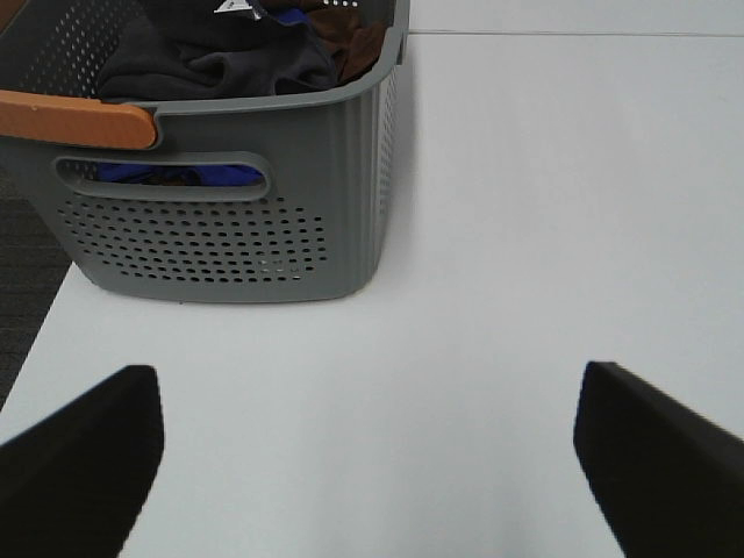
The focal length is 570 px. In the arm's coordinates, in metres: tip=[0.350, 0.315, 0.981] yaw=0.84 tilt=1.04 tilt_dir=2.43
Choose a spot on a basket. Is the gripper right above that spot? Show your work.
Basket: pixel (233, 237)
Spot straight below the gripper: below the picture
Gap right in the picture ≈ -0.090 m
Gap up in the picture ≈ 0.188 m
Picture right, in the arm's axes = (cos(yaw), sin(yaw)) = (cos(0.84), sin(0.84)) = (0.667, 0.745)
Picture up, in the arm's axes = (-sin(yaw), cos(yaw)) = (-0.745, 0.667)
Move = gap right × picture right + gap up × picture up = -0.090 × (0.667, 0.745) + 0.188 × (-0.745, 0.667) = (-0.200, 0.058) m
New position = tip + move = (0.350, 0.315) + (-0.200, 0.058) = (0.150, 0.373) m
Distance to move = √((-0.200)² + 0.058²) = 0.208 m
Lined up (within 0.02 m)? 0.208 ≥ 0.02, so no
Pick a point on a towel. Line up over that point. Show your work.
Towel: pixel (208, 52)
Spot straight below the gripper: below the picture
Gap right in the picture ≈ -0.122 m
Gap up in the picture ≈ 0.335 m
Picture right, in the arm's axes = (cos(yaw), sin(yaw)) = (cos(0.84), sin(0.84)) = (0.667, 0.745)
Picture up, in the arm's axes = (-sin(yaw), cos(yaw)) = (-0.745, 0.667)
Move = gap right × picture right + gap up × picture up = -0.122 × (0.667, 0.745) + 0.335 × (-0.745, 0.667) = (-0.331, 0.133) m
New position = tip + move = (0.350, 0.315) + (-0.331, 0.133) = (0.019, 0.448) m
Distance to move = √((-0.331)² + 0.133²) = 0.357 m
Lined up to begin with (within 0.02 m)? 0.357 ≥ 0.02, so no
